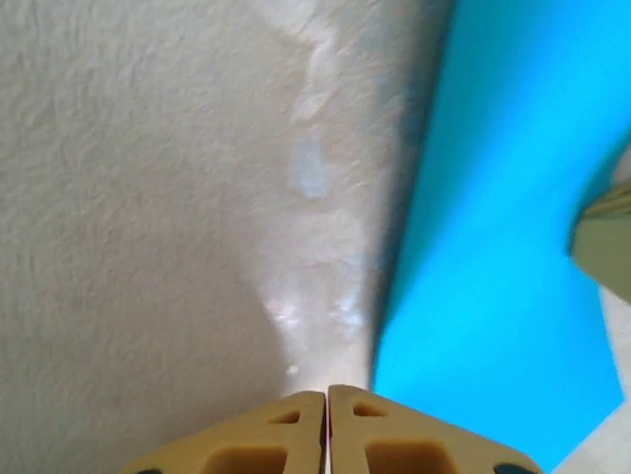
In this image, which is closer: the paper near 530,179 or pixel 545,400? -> the paper near 530,179
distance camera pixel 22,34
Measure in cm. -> 5.6 cm
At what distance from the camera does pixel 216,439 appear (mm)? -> 73 mm
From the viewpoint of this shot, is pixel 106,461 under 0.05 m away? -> no
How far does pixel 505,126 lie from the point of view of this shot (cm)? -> 10.7 cm
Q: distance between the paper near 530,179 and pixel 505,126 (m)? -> 0.022 m
